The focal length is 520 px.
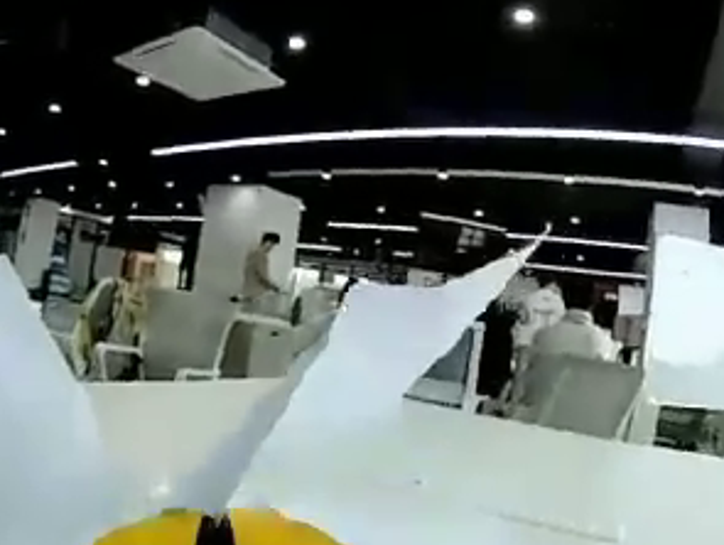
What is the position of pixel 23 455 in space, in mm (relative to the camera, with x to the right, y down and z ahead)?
(-214, 123, 269)

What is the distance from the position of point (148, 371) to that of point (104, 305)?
440 mm

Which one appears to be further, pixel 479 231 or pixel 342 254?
pixel 342 254

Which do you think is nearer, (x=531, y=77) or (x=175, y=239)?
(x=531, y=77)

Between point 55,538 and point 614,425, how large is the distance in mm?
1121

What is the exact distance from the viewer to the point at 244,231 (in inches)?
206.36

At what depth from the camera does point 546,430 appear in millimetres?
981

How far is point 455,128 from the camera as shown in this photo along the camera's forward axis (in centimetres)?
440.0

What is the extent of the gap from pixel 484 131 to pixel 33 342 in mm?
4445

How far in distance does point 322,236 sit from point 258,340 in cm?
209.1

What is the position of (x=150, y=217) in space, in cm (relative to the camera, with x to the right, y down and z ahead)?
(-220.6, -59.8, 511.6)

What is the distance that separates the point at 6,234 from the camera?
4.53 metres

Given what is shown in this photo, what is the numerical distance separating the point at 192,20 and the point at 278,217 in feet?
8.77

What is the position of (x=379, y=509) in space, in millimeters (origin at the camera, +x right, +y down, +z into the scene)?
(26, 218, 449)

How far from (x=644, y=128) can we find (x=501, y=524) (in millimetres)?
4364

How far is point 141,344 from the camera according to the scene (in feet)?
8.53

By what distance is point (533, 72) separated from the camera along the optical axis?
3551 mm

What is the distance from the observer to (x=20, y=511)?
24.3cm

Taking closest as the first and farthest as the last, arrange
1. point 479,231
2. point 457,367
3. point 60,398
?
point 60,398
point 457,367
point 479,231

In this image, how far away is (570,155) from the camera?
4948 millimetres

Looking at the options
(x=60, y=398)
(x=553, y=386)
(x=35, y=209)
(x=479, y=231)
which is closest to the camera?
(x=60, y=398)

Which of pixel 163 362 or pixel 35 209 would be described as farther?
pixel 35 209

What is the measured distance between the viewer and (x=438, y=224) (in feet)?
10.62
